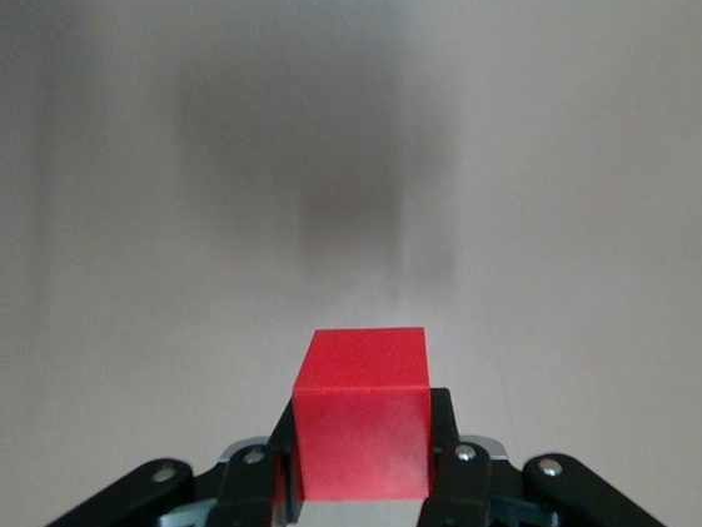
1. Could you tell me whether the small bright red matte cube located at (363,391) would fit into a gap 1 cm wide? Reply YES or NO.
NO
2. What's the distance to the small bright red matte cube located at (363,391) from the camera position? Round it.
It's 12 cm away.
